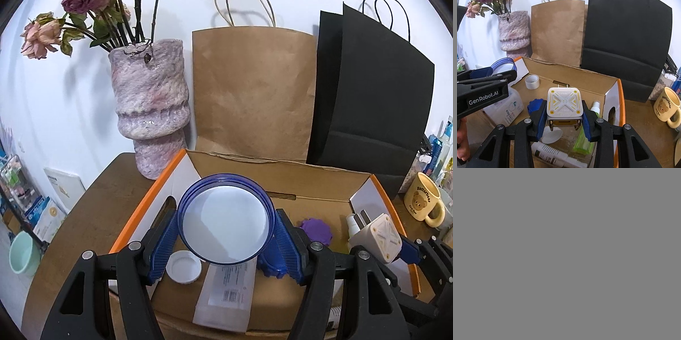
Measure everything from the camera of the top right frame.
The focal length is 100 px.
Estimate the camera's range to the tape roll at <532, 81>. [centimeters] 28.9 centimeters
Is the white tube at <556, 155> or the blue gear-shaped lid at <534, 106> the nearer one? The white tube
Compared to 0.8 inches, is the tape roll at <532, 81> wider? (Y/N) Y
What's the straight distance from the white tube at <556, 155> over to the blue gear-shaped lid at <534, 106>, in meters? 0.120 meters
